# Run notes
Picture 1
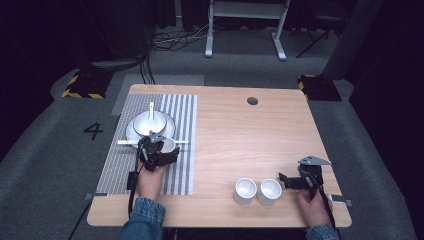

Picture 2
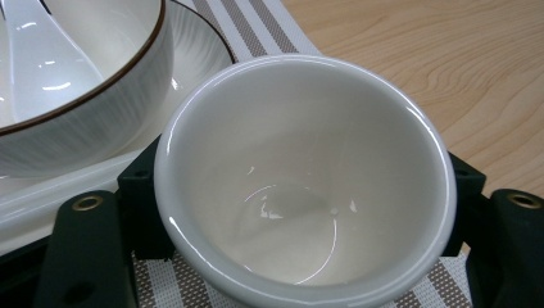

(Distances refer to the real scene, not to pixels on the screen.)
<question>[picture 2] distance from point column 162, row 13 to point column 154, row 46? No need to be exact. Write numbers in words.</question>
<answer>sixteen millimetres</answer>
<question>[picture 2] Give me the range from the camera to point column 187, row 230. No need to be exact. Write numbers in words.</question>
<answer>sixty-four millimetres</answer>
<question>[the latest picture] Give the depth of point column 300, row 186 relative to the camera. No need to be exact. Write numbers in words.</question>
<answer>one hundred thirty-three millimetres</answer>
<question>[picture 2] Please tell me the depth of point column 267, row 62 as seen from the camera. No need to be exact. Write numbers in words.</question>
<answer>eighty-nine millimetres</answer>
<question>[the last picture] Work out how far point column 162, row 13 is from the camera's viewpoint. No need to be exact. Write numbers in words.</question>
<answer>one hundred nine millimetres</answer>
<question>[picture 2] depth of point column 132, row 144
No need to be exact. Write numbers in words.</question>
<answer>one hundred thirty-seven millimetres</answer>
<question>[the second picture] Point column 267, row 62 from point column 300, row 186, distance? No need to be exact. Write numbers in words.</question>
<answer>sixty-five millimetres</answer>
